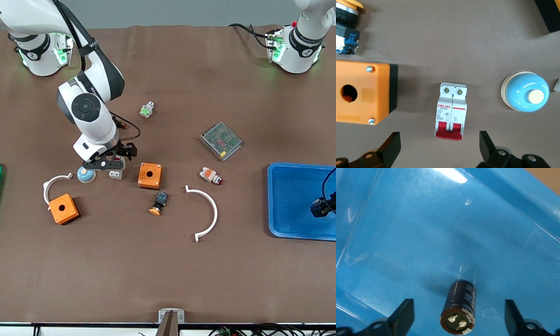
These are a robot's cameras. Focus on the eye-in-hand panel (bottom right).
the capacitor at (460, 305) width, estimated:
1.1 inches
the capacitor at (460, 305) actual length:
2.1 inches
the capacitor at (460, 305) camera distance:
5.6 inches
